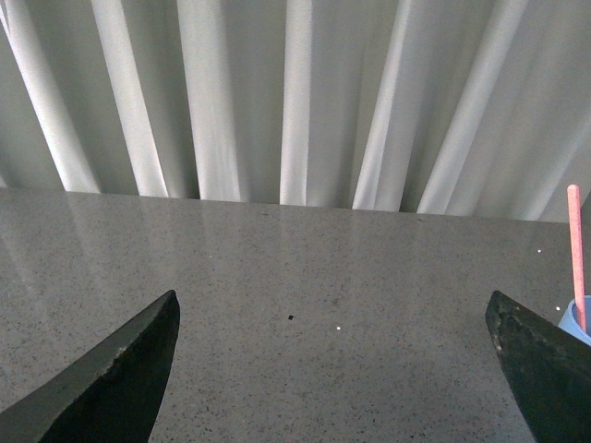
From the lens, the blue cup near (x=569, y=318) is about 333 millimetres away.
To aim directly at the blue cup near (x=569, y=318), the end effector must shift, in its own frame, down.
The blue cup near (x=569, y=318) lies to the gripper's right.
